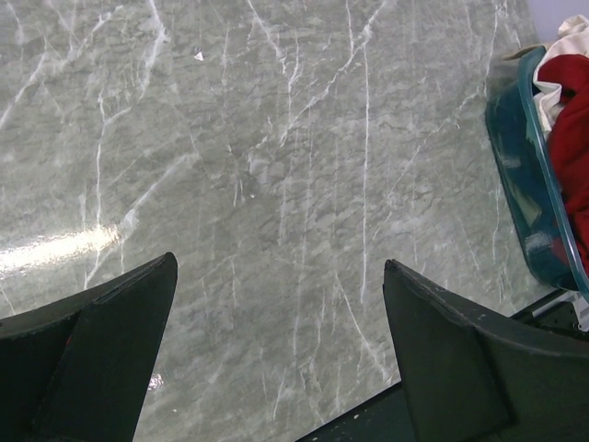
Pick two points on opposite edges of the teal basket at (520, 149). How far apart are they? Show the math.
True span ≈ 29.2 cm
Edge pixels: (515, 83), (553, 285)
Span in pixels = sqrt((553 - 515)^2 + (285 - 83)^2) = 206 px
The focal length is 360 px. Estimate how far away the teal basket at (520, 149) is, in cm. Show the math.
Distance = focal length * true span / span in pixels = 360 * 29.2 / 206 = 51.0 cm
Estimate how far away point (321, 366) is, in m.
0.387
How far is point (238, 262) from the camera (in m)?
0.368
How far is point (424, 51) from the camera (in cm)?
51.1
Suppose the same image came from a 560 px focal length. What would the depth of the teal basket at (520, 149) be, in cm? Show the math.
Distance = focal length * true span / span in pixels = 560 * 29.2 / 206 = 79.4 cm
